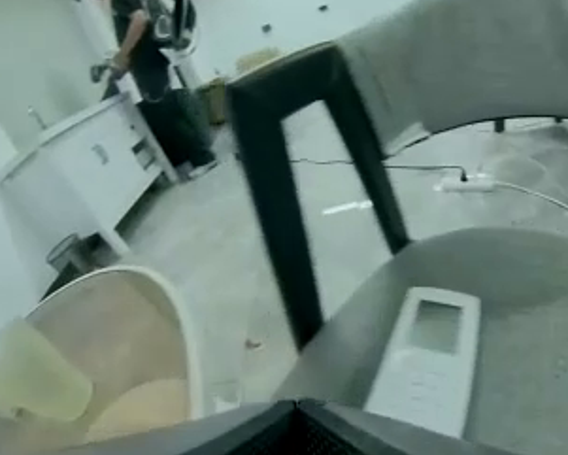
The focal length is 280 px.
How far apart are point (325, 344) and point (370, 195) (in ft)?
0.50

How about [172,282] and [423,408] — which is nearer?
[423,408]

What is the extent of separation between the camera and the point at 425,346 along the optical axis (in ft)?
0.54

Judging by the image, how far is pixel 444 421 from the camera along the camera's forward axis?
124 mm

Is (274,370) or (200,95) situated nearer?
(274,370)

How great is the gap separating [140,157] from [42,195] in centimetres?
76.6

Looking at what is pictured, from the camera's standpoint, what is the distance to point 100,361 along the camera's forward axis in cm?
47.7

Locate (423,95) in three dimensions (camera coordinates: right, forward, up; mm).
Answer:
(129, 244, 128)

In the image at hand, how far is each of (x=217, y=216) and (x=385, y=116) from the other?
136.0cm

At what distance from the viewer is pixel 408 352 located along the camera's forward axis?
0.545 feet

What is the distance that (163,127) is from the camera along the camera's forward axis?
7.265 ft

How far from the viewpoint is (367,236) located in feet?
3.21

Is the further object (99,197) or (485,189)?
(99,197)

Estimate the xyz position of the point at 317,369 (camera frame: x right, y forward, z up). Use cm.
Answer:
(2.6, 20.3, -10.9)

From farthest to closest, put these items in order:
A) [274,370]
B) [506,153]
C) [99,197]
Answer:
[99,197] → [506,153] → [274,370]

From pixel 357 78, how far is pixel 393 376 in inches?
8.84

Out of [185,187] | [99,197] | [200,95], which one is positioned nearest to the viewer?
[99,197]

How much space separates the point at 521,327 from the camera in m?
0.16

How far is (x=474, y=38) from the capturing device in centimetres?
21.8

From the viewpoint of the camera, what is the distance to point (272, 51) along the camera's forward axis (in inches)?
133.55

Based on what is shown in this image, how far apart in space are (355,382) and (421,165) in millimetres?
1272

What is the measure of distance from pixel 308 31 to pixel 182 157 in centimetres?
433.5

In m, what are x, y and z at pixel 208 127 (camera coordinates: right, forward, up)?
(-0.797, 2.950, 1.064)
